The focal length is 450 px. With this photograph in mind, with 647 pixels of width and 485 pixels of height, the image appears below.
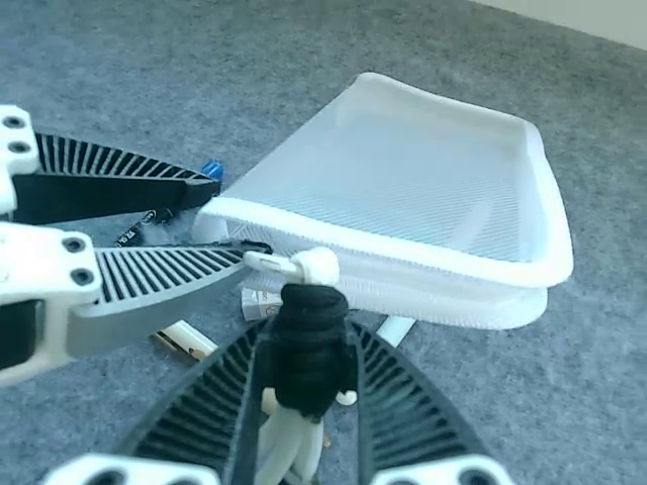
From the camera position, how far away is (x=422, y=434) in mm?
84

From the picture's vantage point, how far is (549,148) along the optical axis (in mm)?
317

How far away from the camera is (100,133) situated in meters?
0.32

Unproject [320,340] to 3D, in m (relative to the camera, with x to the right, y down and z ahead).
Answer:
(-0.004, 0.024, 0.111)

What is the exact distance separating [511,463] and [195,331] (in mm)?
152

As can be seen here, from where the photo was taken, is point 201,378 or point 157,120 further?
point 157,120

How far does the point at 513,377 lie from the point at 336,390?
0.13m

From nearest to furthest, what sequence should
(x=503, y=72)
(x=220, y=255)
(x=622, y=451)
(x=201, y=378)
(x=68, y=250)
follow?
(x=201, y=378) → (x=68, y=250) → (x=220, y=255) → (x=622, y=451) → (x=503, y=72)

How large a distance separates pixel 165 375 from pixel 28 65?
1.020 feet

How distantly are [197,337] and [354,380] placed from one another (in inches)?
5.01

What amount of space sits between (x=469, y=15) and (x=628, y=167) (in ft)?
0.70

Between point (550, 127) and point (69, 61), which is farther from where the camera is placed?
point (69, 61)

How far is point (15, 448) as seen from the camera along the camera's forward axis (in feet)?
0.63

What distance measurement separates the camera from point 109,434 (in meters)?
0.20

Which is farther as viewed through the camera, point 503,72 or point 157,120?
point 503,72

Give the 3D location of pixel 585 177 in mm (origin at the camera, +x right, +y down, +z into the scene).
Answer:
(164, -43, 300)

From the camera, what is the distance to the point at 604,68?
0.38 m

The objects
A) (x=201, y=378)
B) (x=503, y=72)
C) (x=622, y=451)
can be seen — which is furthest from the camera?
(x=503, y=72)

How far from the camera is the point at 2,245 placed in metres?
0.11

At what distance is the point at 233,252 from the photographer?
151 mm

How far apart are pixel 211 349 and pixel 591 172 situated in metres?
0.26

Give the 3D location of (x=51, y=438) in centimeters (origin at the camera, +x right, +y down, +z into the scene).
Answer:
(-12.2, 8.4, 19.6)

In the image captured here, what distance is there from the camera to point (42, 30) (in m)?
0.40
